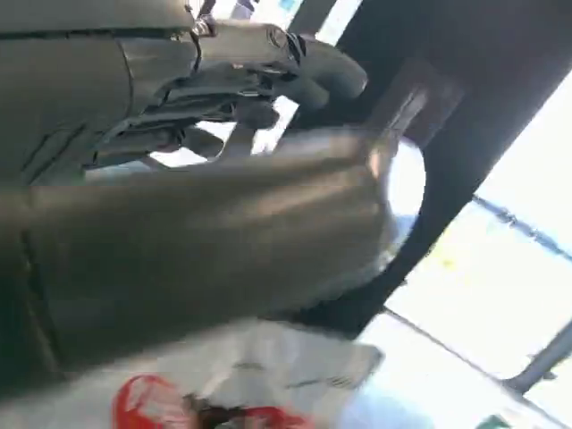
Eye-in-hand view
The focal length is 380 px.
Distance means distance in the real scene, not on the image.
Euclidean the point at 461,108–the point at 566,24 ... 7.5 cm
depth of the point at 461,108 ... 27.5 cm
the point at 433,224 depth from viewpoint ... 29.2 cm
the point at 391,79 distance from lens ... 28.0 cm
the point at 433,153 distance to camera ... 28.3 cm
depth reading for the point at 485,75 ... 26.9 cm
